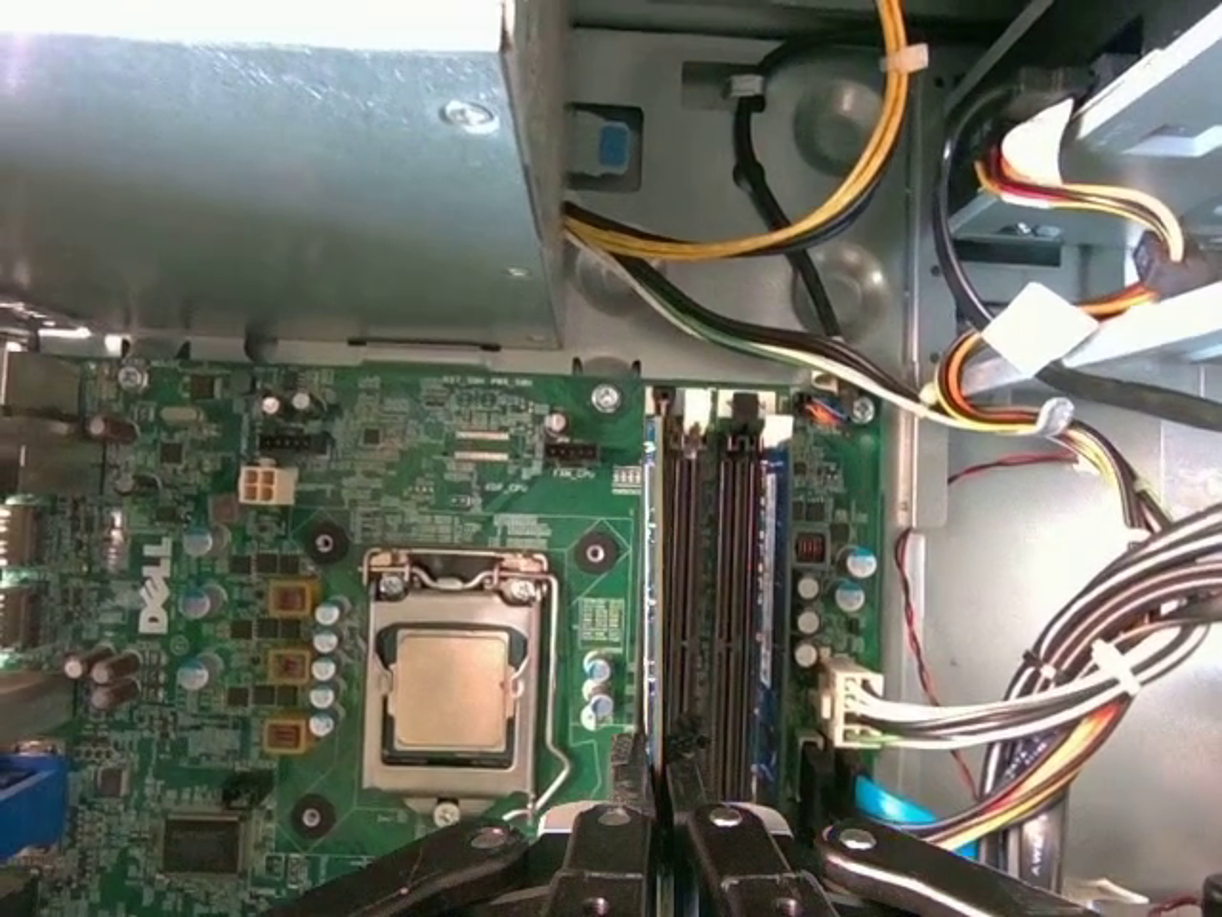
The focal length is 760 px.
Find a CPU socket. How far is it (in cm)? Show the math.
Location: (451, 686)
Opposite edges: (453, 797), (462, 552)
Size in pixels = √((462 − 453)² + (797 − 552)²) = 245 px
Physical size ≈ 6.6 cm
Depth = focal length × physical size / size in pixels = 760 × 6.6 / 245 = 20.5 cm
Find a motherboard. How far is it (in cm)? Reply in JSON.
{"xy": [354, 610], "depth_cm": 20.7}
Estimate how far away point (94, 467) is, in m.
0.21
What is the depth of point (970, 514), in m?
0.23
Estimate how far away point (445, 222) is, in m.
0.12
